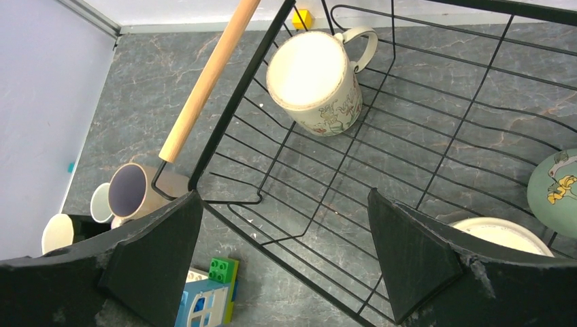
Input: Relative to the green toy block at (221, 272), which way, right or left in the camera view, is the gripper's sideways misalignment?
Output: Right
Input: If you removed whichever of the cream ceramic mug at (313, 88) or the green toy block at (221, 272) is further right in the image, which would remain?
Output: The green toy block
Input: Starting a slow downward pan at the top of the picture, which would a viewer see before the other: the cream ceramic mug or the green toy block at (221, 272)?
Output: The cream ceramic mug
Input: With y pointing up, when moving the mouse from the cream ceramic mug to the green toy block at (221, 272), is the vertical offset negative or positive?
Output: Negative
